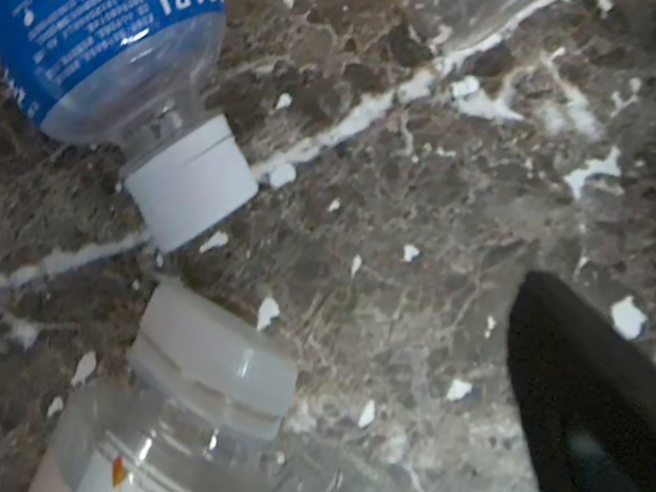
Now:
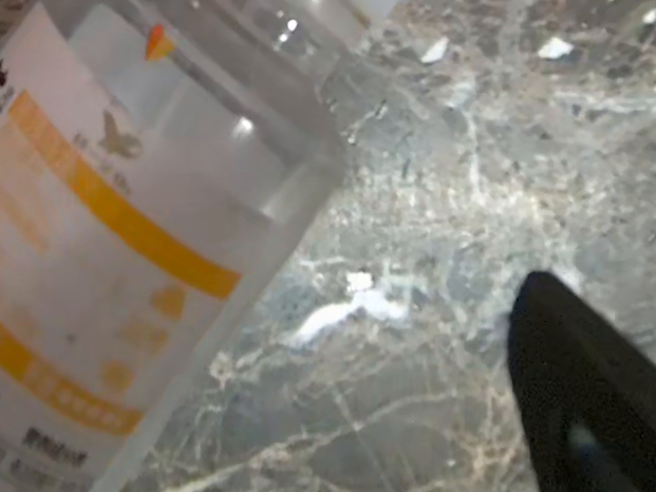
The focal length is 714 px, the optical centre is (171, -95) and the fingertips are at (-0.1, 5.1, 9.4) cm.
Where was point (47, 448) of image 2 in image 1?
out of view
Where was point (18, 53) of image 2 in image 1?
out of view
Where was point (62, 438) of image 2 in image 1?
out of view
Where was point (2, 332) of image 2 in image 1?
out of view
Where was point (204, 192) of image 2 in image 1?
out of view
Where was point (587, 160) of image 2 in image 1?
[517, 487]
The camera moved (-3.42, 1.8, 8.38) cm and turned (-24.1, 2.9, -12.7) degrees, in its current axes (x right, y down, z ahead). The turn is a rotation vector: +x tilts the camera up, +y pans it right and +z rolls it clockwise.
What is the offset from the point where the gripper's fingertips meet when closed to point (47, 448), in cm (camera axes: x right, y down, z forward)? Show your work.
In image 1: out of view, so can't triangulate
Estimated depth ~ 9.6 cm
Right of the camera ~ -1.7 cm
Down from the camera ~ 6.8 cm
From the fingertips = (right, down, depth) - fingertips = (-1.7, 6.8, 9.6) - (-0.1, 5.1, 9.4) = (-1.6, 1.7, 0.2) cm
Would closing now pinch that exact spot? maybe
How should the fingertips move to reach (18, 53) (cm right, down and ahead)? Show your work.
In image 1: out of view, so can't triangulate
Estimated depth ~ 10.9 cm
Right of the camera ~ -2.3 cm
Down from the camera ~ 2.1 cm
From the fingertips = (right, down, depth) - fingertips = (-2.3, 2.1, 10.9) - (-0.1, 5.1, 9.4) = (-2.2, -3.0, 1.5) cm
Would closing now pinch that exact spot? no
